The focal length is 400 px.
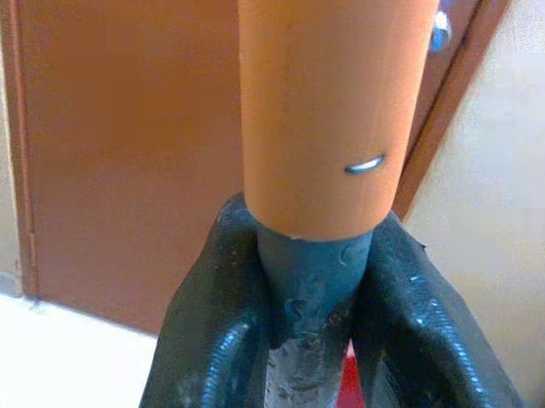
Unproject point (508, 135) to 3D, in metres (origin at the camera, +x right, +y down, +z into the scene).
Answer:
(0.403, -0.117, 0.677)

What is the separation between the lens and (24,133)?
2.716 feet

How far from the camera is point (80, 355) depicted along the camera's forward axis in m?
0.954

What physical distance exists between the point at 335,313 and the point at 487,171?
2.452ft

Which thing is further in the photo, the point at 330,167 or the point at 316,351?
the point at 316,351

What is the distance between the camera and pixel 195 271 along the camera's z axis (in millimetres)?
68

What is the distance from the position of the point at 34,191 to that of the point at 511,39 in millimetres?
979

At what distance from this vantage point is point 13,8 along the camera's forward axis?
0.704 meters

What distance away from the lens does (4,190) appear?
907 millimetres

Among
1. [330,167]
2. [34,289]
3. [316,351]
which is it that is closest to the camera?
[330,167]

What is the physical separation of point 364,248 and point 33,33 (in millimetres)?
868

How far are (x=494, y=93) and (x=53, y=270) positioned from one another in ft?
3.394

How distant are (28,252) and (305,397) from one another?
1070 millimetres

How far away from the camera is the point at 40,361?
921mm

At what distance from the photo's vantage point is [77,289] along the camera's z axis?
1002mm

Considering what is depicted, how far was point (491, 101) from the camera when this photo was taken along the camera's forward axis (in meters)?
0.655

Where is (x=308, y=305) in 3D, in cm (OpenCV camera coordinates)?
(0.6, 1.7, 6.9)

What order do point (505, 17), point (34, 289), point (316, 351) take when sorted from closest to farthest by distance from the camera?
1. point (316, 351)
2. point (505, 17)
3. point (34, 289)

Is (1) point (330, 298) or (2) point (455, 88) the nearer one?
(1) point (330, 298)

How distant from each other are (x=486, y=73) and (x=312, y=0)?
70.3 cm

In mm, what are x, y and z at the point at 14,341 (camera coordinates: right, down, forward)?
(-623, 331, 948)

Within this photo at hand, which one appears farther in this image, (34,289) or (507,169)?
(34,289)

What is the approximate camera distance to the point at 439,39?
24.39 inches
